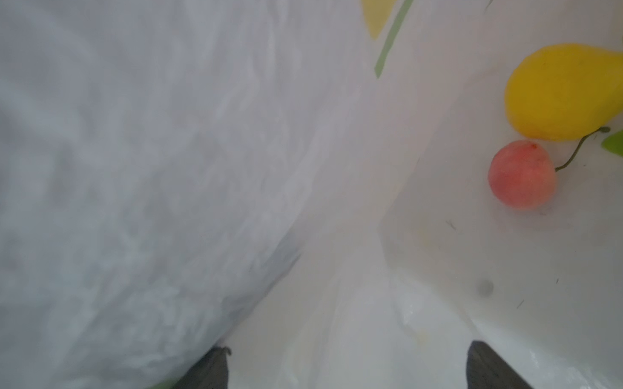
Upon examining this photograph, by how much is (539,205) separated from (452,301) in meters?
0.08

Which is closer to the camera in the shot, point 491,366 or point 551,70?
point 491,366

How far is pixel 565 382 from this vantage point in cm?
14.7

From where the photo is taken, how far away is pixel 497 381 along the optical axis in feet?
0.25

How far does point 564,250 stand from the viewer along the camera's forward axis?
0.17 metres

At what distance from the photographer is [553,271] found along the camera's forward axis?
0.17 metres

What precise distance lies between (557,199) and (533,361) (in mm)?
92

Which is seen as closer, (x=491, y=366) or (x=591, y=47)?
(x=491, y=366)

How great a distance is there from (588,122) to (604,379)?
0.13 metres

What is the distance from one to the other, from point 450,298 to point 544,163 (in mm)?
103

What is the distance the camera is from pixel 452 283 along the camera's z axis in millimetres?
206

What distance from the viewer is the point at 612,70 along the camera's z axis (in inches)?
6.18

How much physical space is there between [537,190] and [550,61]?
79 millimetres

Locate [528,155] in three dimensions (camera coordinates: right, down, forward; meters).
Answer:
(0.138, -0.023, 0.177)

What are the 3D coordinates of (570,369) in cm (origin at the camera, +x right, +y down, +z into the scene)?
(13.7, 8.6, 14.7)

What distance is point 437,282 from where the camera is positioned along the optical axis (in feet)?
0.70

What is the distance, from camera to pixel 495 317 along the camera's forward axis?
0.589 ft

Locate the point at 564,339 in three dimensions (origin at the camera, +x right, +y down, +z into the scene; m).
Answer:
(0.138, 0.074, 0.152)

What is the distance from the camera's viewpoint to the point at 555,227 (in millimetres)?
172

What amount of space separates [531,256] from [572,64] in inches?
4.48
